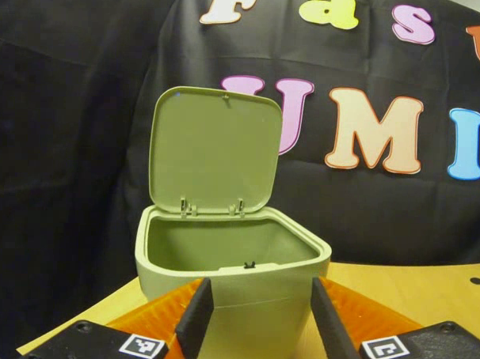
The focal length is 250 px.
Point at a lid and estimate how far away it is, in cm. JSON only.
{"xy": [217, 127], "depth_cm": 31.6}
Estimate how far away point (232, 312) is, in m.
0.175
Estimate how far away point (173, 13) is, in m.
0.780
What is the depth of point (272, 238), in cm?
35.6
